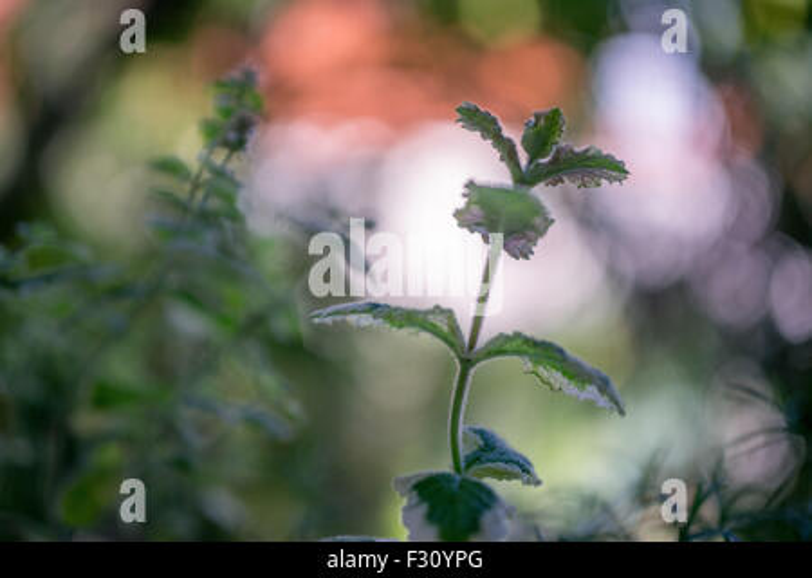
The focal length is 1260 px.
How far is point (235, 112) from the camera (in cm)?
41.1
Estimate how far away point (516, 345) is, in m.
0.325
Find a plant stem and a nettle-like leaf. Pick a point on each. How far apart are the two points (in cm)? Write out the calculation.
Plant stem: pixel (466, 360), depth ≈ 32.8 cm
Nettle-like leaf: pixel (397, 320), depth ≈ 31.8 cm
Gap in the image plane ≈ 2.1 cm
Depth gap = 32.8 - 31.8 = 1.0 cm
Straight-line distance = √(gap in the image plane² + depth gap²) = √(2.1² + 1.0²) = 2.3 cm
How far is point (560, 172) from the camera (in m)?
0.329
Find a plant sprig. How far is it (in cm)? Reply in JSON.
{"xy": [540, 360], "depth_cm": 32.8}
